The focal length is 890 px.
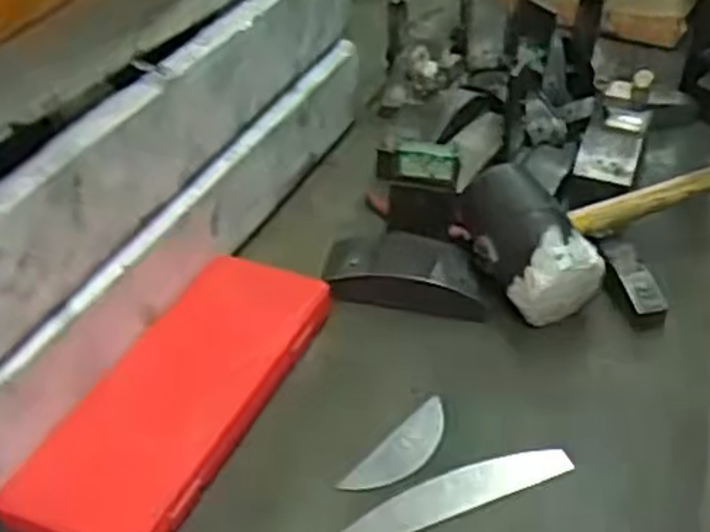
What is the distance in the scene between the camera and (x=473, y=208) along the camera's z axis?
2.236 ft

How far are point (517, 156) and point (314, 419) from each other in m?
0.347

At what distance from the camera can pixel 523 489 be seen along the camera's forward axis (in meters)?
0.560

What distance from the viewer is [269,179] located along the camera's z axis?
756 mm

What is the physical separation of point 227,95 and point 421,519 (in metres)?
0.338

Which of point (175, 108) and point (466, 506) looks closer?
point (466, 506)

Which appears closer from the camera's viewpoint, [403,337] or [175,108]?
[175,108]

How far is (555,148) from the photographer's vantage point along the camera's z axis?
86.5 centimetres

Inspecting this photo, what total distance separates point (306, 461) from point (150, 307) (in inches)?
6.46

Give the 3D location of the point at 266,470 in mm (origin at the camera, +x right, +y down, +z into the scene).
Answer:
(-55, 129, 565)

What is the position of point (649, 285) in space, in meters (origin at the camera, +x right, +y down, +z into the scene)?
(0.230, 0.015, 0.684)

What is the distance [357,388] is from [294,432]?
0.199 feet

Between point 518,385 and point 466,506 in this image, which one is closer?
point 466,506

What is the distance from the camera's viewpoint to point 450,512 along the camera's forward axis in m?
0.548

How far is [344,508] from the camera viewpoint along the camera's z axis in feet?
1.804

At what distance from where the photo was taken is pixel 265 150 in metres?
0.725

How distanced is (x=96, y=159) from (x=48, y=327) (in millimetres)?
103

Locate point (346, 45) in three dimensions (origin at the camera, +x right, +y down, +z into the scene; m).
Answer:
(-0.007, -0.209, 0.849)

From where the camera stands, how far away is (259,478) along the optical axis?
0.559m

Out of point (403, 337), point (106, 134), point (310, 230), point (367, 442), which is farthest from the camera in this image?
point (310, 230)

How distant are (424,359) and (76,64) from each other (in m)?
0.309

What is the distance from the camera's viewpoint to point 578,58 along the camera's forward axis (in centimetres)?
97.5

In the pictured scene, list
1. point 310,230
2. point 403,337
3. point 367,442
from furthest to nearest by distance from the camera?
1. point 310,230
2. point 403,337
3. point 367,442
